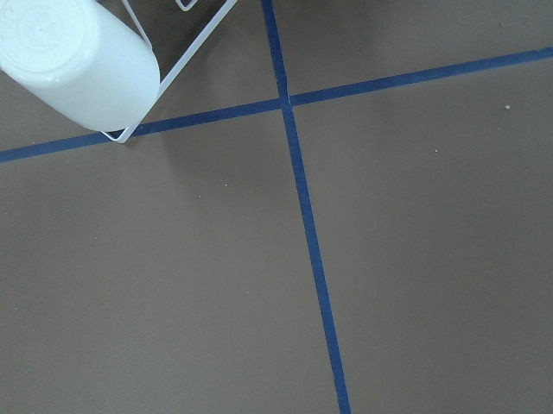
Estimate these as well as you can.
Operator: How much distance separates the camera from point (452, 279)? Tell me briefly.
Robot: From the lens, point (452, 279) is about 363 mm away.
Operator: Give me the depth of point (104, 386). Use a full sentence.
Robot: The distance between the camera and point (104, 386) comes out to 363 mm.
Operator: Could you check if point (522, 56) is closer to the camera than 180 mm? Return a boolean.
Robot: false
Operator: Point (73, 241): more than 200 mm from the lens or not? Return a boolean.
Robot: true
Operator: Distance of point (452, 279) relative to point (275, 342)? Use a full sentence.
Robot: Measured point to point, point (275, 342) and point (452, 279) are 170 mm apart.
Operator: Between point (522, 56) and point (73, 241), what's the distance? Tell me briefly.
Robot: Straight-line distance, point (522, 56) to point (73, 241): 437 mm.
